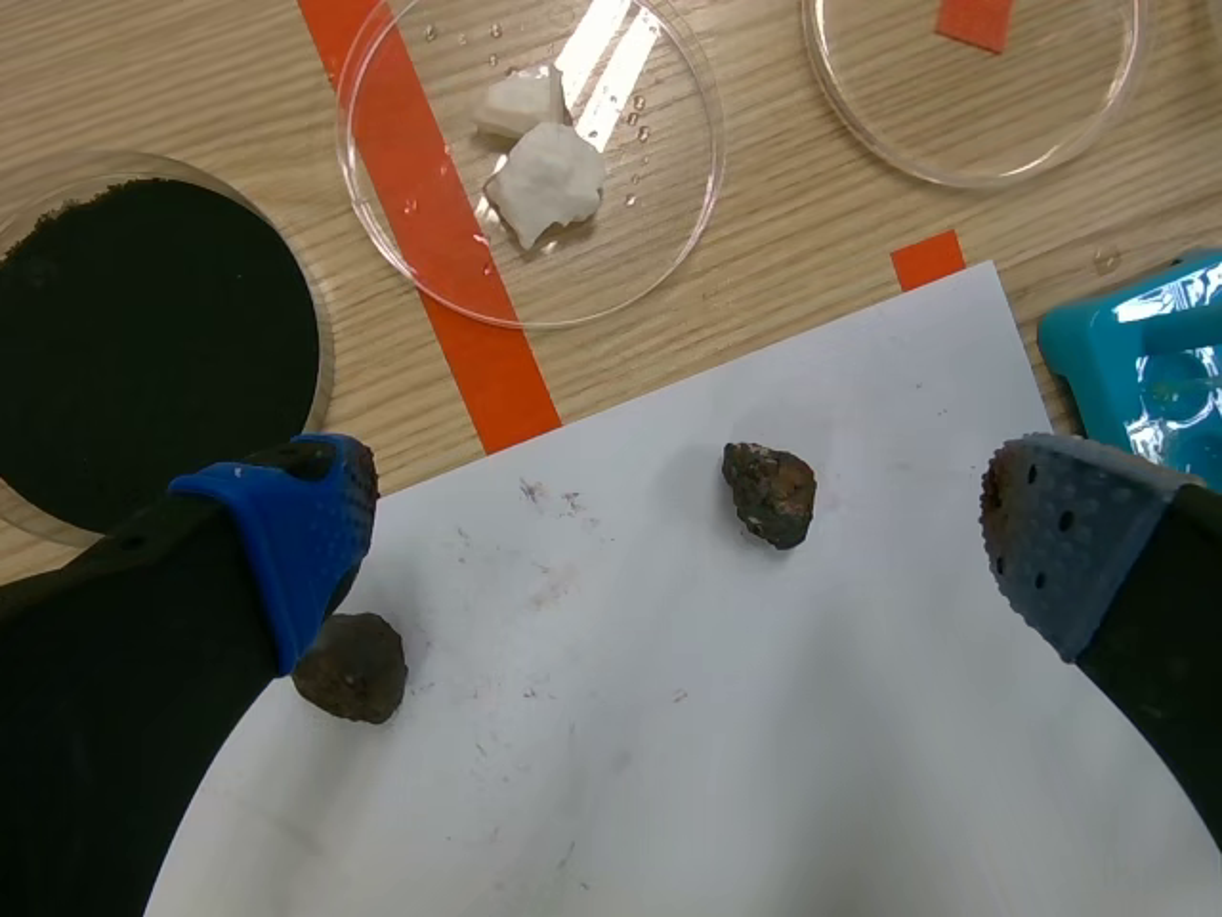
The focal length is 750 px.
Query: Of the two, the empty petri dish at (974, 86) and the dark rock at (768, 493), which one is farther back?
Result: The empty petri dish is deeper.
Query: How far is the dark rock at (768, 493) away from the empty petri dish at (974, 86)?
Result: ~5.0 inches
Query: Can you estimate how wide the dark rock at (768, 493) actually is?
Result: Somewhere near 0.8 inches.
